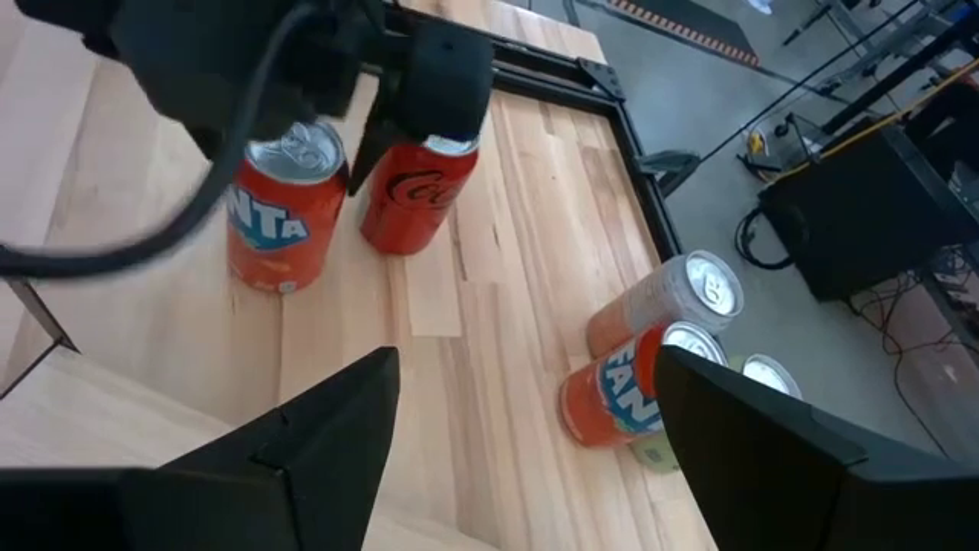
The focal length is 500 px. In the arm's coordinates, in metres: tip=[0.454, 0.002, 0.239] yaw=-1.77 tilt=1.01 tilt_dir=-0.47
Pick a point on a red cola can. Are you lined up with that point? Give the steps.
Red cola can: at (416, 193)
Spot straight below the gripper: (341, 522)
Gap right in the image ~ 0.003 m
Gap up in the image ~ 0.191 m
Image right, in the arm's axes = (cos(yaw), sin(yaw)) = (cos(-1.77), sin(-1.77)) = (-0.198, -0.980)
Image up, in the arm's axes = (-sin(yaw), cos(yaw)) = (0.980, -0.198)
Move = gap right * image right + gap up * image up = 0.003 * (-0.198, -0.980) + 0.191 * (0.980, -0.198) = (0.187, -0.041) m
Target = tip + move = (0.454, 0.002) + (0.187, -0.041) = (0.641, -0.039) m
Length of the move = sqrt(0.187**2 + (-0.041)**2) = 0.191 m
Lined up (within 0.02 m)? 0.191 >= 0.02, so no
